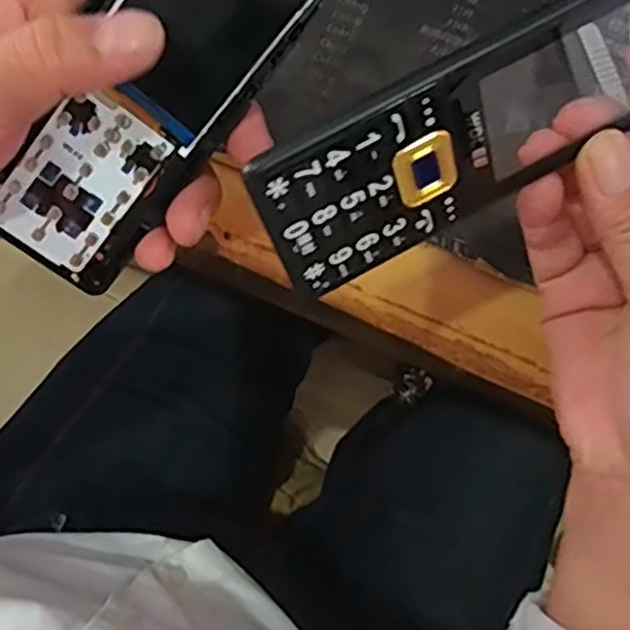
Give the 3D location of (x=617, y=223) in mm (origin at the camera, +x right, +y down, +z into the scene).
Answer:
(89, -27, 222)

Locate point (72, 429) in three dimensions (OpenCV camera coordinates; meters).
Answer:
(-0.171, 0.080, 0.517)

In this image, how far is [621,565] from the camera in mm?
249

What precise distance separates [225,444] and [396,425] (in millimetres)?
156

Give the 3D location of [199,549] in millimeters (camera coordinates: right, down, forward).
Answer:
(-58, 115, 374)

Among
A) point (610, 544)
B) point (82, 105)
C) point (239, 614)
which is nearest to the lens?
point (82, 105)

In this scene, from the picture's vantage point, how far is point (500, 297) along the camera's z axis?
31.4 cm

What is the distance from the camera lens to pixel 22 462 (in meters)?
0.517

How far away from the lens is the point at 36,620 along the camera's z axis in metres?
0.251

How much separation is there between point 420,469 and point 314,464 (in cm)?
12.9

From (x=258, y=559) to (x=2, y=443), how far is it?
0.205m

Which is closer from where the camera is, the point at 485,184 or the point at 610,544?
the point at 485,184

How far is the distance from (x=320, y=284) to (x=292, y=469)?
45.2 centimetres

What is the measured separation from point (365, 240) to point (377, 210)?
1.0cm

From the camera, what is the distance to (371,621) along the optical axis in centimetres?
50.2

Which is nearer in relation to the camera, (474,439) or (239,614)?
(239,614)

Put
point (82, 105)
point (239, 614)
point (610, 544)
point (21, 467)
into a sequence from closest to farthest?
point (82, 105) < point (610, 544) < point (239, 614) < point (21, 467)

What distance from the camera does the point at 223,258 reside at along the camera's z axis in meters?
0.322

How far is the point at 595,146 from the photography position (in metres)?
0.220

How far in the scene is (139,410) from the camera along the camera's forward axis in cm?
52.7

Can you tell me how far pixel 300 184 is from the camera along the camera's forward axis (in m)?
0.190

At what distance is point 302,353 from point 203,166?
1.304 ft

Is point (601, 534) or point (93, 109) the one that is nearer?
point (93, 109)
